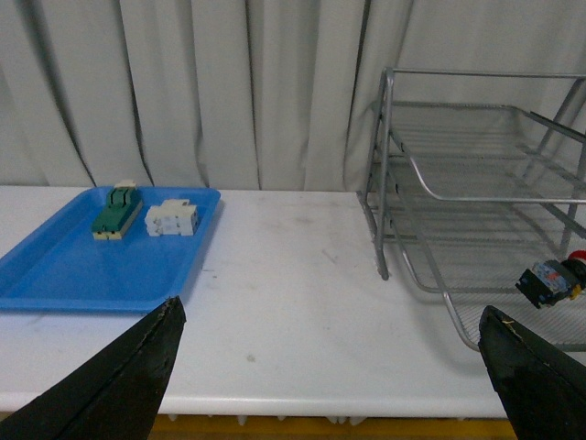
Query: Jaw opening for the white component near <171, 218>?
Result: 8.0 cm
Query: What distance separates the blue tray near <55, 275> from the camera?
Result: 51.6 cm
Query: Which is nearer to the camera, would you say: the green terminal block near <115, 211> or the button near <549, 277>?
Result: the button
